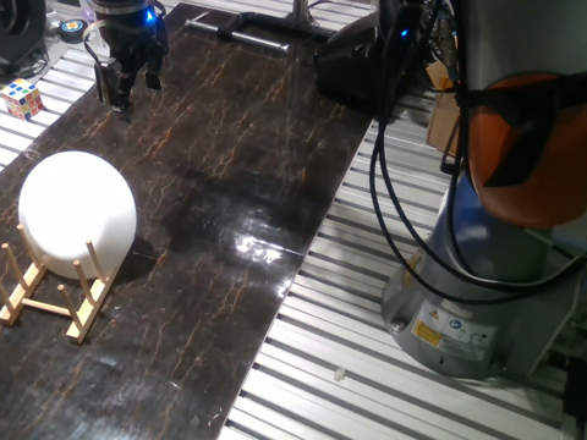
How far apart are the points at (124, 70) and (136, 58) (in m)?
0.02
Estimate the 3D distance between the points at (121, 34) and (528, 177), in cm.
48.8
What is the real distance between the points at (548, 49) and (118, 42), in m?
0.48
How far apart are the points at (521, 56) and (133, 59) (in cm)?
46.7
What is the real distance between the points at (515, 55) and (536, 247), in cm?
17.5
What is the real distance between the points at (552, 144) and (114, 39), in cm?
50.5
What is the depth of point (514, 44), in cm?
45.3
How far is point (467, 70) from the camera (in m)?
0.50
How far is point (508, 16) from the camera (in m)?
0.45
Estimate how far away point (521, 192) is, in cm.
48.6
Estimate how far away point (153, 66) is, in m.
0.83
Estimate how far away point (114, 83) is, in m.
0.73
